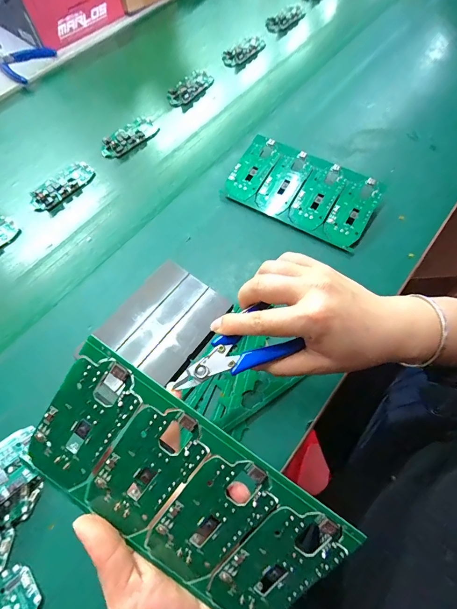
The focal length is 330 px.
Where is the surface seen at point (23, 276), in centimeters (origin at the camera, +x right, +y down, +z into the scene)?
(-25.7, -3.5, 41.7)

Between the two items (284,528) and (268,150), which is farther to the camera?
(268,150)

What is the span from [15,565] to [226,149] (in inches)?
21.01

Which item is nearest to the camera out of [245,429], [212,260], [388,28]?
[245,429]

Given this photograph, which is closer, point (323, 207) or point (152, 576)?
point (152, 576)

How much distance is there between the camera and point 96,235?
0.44 meters

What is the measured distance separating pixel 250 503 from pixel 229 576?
56 mm

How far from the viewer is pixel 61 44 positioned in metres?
0.62

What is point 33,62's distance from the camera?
1.971 feet

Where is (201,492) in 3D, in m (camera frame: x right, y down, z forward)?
(-0.016, 0.112, 0.198)

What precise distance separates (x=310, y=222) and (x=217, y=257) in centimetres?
12.8

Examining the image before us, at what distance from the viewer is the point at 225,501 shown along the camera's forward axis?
0.20 meters

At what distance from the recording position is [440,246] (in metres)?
1.08

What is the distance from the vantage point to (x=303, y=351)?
0.842ft

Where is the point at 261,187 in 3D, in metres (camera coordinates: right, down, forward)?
(0.044, -0.155, 0.444)

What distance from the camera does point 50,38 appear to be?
0.61 m

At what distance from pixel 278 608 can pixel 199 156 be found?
50.2cm

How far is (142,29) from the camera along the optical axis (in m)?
0.69

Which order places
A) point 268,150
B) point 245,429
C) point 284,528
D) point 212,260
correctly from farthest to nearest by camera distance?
1. point 268,150
2. point 212,260
3. point 245,429
4. point 284,528

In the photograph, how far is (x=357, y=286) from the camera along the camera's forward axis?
263mm

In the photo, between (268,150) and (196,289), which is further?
(268,150)

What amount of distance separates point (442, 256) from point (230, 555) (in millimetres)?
1173

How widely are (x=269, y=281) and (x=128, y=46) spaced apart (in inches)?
28.43
